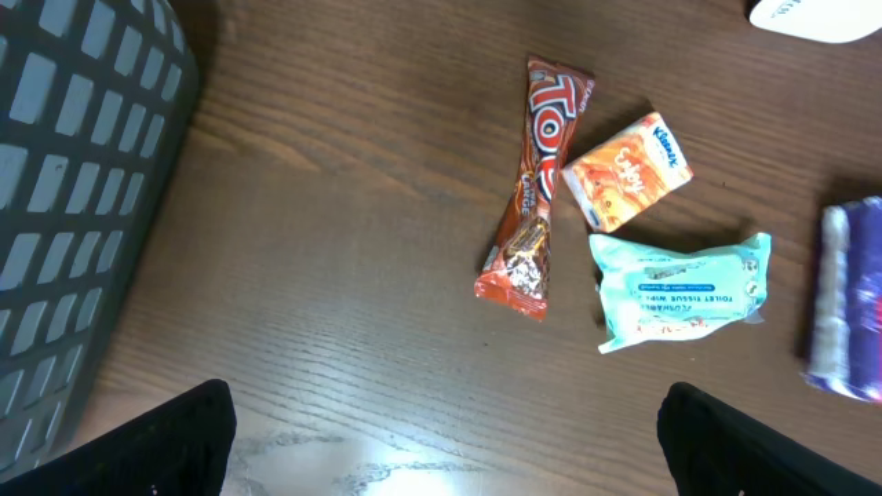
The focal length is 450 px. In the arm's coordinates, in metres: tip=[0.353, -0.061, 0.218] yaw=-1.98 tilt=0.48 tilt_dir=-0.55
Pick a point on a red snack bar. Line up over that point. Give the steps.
Red snack bar: pixel (513, 280)
Spot straight below the gripper: (420, 300)
Offset right in the picture ≈ 0.062 m
Offset up in the picture ≈ 0.016 m
Picture right, in the arm's axes = (cos(yaw), sin(yaw)) = (cos(-1.98), sin(-1.98)) = (-0.398, -0.917)
Picture up, in the arm's axes = (-sin(yaw), cos(yaw)) = (0.917, -0.398)
Move = offset right × picture right + offset up × picture up = 0.062 × (-0.398, -0.917) + 0.016 × (0.917, -0.398) = (-0.010, -0.063) m
Target = tip + move = (0.353, -0.061) + (-0.010, -0.063) = (0.343, -0.124) m
Length of the move = √((-0.010)² + (-0.063)²) = 0.064 m
Lined up already (within 0.02 m)? 0.064 ≥ 0.02, so no
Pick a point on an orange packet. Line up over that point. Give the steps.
Orange packet: pixel (620, 178)
Spot straight below the gripper: (420, 300)
Offset right in the picture ≈ 0.132 m
Offset up in the picture ≈ 0.085 m
Picture right, in the arm's axes = (cos(yaw), sin(yaw)) = (cos(-1.98), sin(-1.98)) = (-0.398, -0.917)
Picture up, in the arm's axes = (-sin(yaw), cos(yaw)) = (0.917, -0.398)
Move = offset right × picture right + offset up × picture up = 0.132 × (-0.398, -0.917) + 0.085 × (0.917, -0.398) = (0.025, -0.155) m
Target = tip + move = (0.353, -0.061) + (0.025, -0.155) = (0.378, -0.216) m
Length of the move = √(0.025² + (-0.155)²) = 0.157 m
Lined up already (within 0.02 m)? 0.157 ≥ 0.02, so no
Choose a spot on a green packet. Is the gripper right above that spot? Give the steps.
Green packet: pixel (675, 294)
Spot straight below the gripper: (420, 300)
Offset right in the picture ≈ 0.164 m
Offset up in the picture ≈ 0.008 m
Picture right, in the arm's axes = (cos(yaw), sin(yaw)) = (cos(-1.98), sin(-1.98)) = (-0.398, -0.917)
Picture up, in the arm's axes = (-sin(yaw), cos(yaw)) = (0.917, -0.398)
Move = offset right × picture right + offset up × picture up = 0.164 × (-0.398, -0.917) + 0.008 × (0.917, -0.398) = (-0.058, -0.154) m
Target = tip + move = (0.353, -0.061) + (-0.058, -0.154) = (0.295, -0.215) m
Length of the move = √((-0.058)² + (-0.154)²) = 0.165 m
Lined up (within 0.02 m)? 0.165 ≥ 0.02, so no
